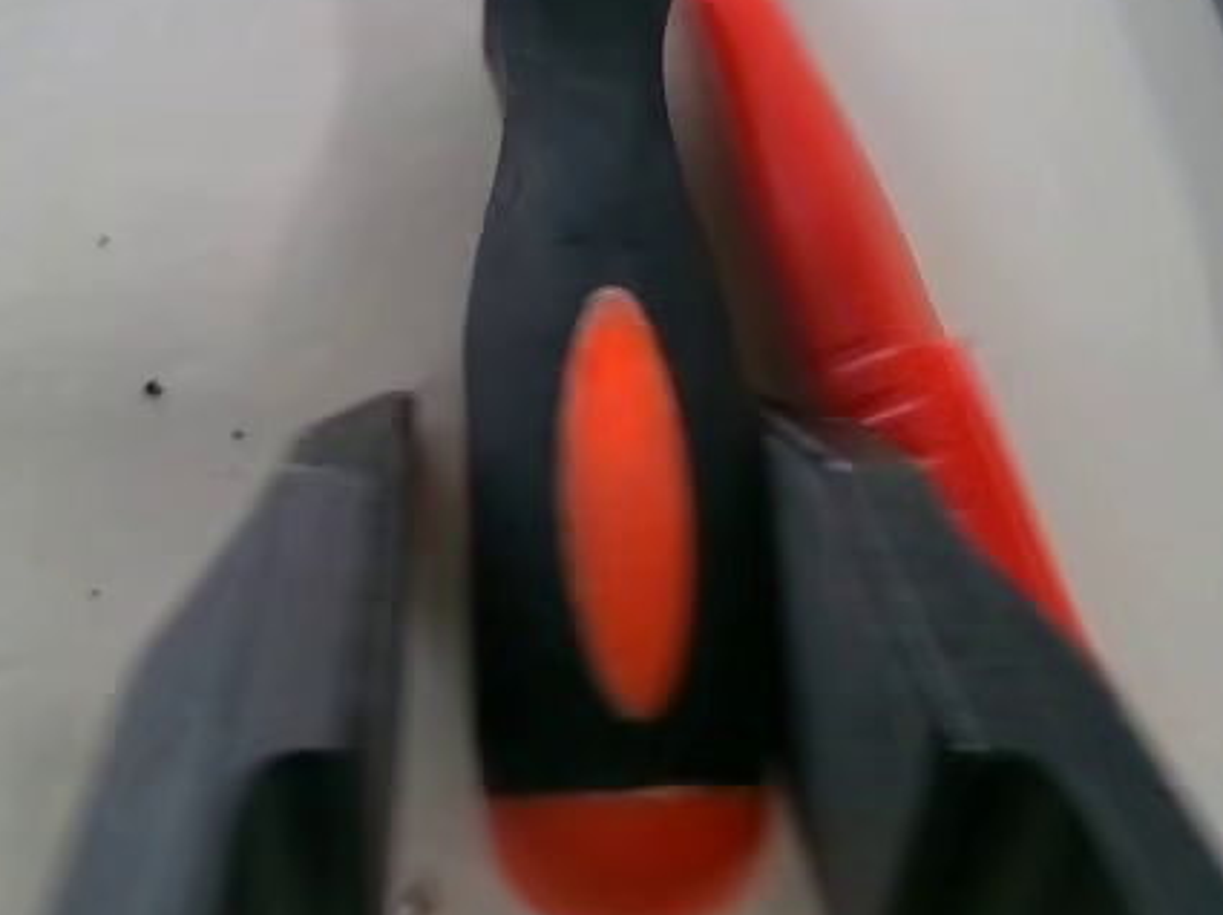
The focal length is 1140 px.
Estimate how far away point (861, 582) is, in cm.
6.8
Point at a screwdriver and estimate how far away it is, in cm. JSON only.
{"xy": [620, 643], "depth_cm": 8.0}
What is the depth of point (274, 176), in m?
0.105
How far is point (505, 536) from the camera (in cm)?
8.4
